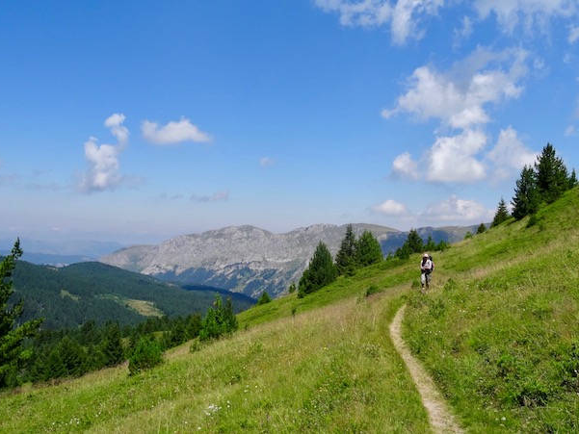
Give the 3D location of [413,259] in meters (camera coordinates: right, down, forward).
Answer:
(20.77, 7.08, 58.70)

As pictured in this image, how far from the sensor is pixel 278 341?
16.9 meters

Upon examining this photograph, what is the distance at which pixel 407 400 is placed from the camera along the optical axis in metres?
8.46

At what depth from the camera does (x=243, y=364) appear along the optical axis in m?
14.9

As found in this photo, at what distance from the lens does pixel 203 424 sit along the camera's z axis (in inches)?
353

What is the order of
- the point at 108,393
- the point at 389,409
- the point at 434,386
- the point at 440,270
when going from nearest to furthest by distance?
1. the point at 389,409
2. the point at 434,386
3. the point at 108,393
4. the point at 440,270

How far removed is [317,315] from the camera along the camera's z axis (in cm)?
2345

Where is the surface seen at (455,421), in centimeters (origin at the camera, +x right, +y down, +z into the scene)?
(363, 447, 764)

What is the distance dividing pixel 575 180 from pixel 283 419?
291 feet

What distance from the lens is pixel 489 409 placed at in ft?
24.6

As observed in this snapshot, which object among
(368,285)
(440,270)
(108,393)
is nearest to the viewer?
(108,393)

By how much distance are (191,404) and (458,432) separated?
7.60 meters

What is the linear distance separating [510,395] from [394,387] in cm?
274

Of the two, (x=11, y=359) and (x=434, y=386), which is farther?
(x=11, y=359)

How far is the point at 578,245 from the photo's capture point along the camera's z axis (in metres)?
17.8

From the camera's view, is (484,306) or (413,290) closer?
(484,306)

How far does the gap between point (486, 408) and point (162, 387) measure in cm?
1221

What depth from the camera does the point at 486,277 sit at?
1857cm

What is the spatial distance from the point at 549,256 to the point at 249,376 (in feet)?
53.1

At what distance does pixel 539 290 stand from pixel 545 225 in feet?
100

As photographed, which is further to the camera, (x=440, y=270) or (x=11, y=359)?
(x=440, y=270)

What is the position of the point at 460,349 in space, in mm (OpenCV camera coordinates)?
(5324, 4120, 10814)

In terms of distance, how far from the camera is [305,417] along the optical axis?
8.26 m
